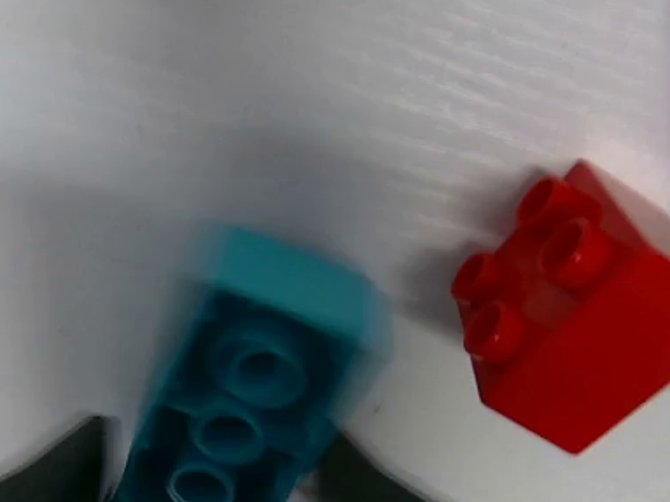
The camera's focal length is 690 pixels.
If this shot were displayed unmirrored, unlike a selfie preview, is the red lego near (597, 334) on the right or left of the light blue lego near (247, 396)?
right
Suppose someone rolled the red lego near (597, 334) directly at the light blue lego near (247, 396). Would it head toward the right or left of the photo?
left
